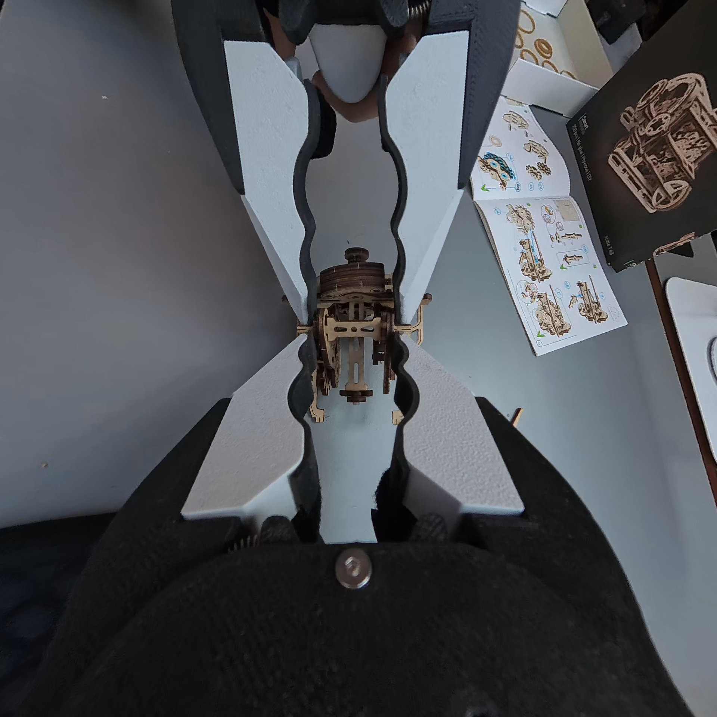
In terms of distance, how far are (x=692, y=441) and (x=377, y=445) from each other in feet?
1.134

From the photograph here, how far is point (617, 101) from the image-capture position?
31.2 cm

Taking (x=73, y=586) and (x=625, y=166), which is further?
(x=625, y=166)

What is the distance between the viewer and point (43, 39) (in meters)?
0.184

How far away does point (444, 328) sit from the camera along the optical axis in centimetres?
23.5

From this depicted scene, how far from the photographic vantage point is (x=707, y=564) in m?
0.271

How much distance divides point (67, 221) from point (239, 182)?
0.131 m

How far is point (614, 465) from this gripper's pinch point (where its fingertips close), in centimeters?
27.0

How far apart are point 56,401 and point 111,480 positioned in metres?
0.047

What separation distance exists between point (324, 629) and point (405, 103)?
0.433 ft

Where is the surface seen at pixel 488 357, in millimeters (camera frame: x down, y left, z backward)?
(0, -105, -243)

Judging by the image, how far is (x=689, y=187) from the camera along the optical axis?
26.3 cm

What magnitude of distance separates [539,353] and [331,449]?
0.200 m

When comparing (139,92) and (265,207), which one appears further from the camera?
(139,92)

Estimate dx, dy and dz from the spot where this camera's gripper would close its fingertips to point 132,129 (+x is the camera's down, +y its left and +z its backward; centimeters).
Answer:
(-13.1, 14.1, -3.6)

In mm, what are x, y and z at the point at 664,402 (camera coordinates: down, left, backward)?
(44, -310, -305)

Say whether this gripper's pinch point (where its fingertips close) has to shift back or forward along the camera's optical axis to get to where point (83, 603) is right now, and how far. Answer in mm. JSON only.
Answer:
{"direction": "back", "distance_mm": 104}

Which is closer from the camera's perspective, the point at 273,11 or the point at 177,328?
the point at 273,11

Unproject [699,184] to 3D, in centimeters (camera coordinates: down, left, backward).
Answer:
(-14.9, -29.1, -25.7)

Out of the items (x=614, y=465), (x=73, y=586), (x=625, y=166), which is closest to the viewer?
(x=73, y=586)

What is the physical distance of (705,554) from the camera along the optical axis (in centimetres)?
27.4

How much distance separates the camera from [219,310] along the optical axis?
0.182 metres

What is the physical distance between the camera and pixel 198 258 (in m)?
0.185

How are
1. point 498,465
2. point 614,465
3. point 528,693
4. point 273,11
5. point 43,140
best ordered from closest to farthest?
point 528,693 → point 498,465 → point 273,11 → point 43,140 → point 614,465

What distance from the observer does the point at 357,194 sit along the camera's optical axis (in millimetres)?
236

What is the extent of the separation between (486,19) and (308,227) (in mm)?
78

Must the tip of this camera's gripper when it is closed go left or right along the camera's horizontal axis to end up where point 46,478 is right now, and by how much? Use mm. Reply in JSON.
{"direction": "left", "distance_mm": 142}
